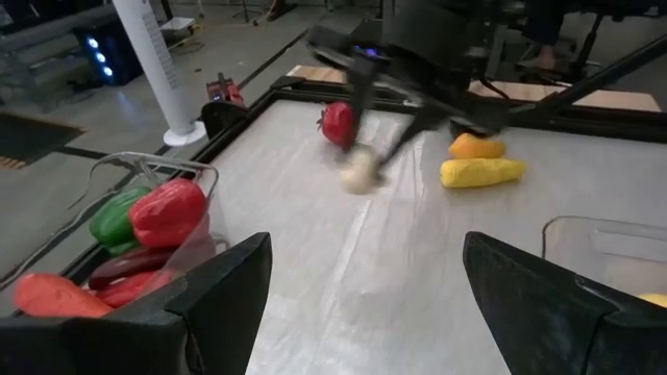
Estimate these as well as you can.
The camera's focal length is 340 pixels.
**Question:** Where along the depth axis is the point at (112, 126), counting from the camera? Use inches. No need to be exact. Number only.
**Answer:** 103

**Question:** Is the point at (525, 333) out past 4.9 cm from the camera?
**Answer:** yes

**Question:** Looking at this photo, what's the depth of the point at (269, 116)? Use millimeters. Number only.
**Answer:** 682

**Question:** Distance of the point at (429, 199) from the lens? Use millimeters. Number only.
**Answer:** 469

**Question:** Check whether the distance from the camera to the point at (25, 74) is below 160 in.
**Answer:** yes

